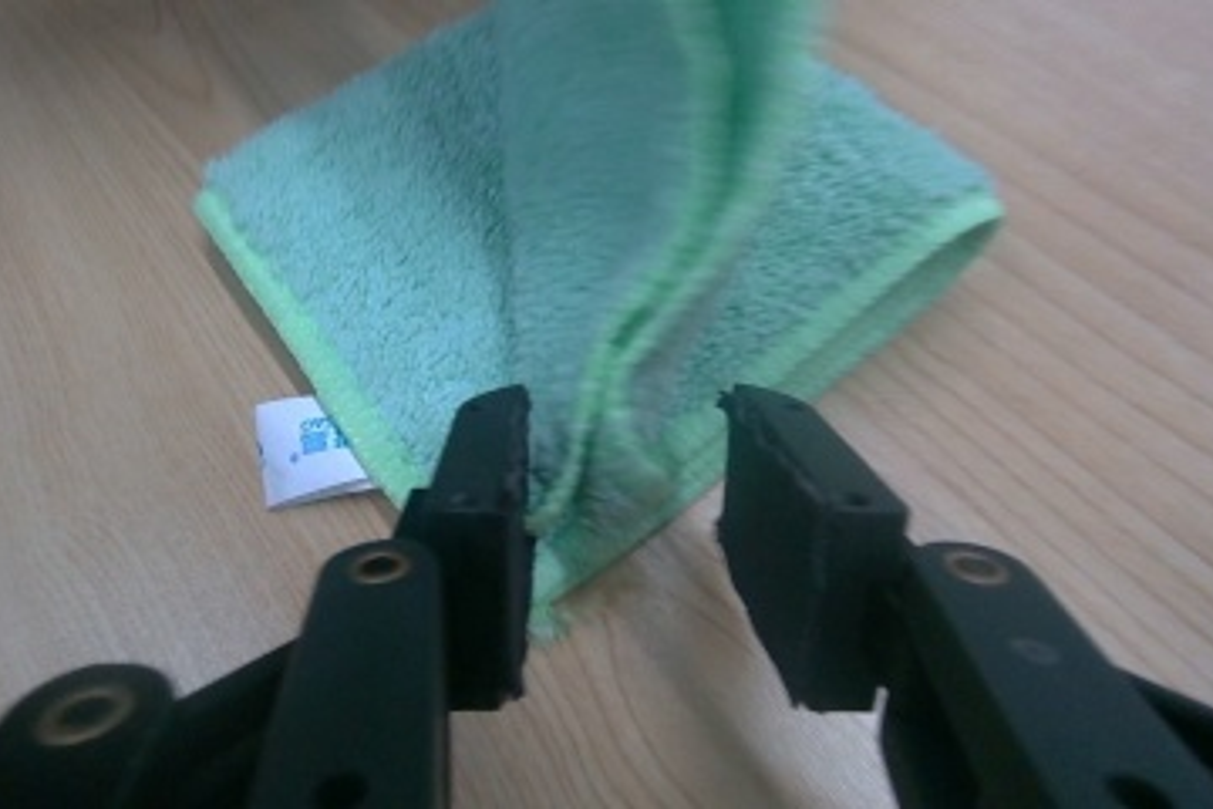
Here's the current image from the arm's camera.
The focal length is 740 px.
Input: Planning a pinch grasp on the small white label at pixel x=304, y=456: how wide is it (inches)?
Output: 0.7
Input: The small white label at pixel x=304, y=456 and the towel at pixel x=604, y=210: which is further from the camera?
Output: small white label
